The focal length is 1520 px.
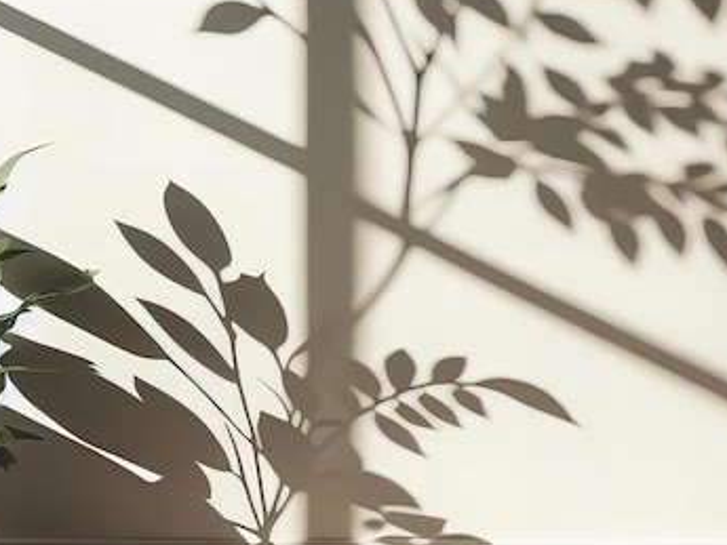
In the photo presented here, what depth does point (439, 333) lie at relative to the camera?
3519 mm

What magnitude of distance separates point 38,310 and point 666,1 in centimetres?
161

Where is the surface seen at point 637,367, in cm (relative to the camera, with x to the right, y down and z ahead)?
(64, 22, 353)

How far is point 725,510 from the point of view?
355cm

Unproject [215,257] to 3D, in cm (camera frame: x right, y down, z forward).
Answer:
(-34, -3, 350)

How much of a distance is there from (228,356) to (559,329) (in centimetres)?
77

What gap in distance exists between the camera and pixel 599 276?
3.52 meters

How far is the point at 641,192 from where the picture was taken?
351 cm

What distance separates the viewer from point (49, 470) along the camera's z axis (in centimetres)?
353

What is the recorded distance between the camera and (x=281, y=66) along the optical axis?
3.47 m

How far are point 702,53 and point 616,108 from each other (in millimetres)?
234

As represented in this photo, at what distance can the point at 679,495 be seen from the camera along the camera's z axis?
3552 millimetres

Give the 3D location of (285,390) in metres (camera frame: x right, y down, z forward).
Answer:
(-0.18, 0.28, 3.53)

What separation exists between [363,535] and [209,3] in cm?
129

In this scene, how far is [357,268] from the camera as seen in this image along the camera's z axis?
351 cm

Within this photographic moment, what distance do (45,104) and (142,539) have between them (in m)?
1.04

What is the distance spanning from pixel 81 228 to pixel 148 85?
364 millimetres

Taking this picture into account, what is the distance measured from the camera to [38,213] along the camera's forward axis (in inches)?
137
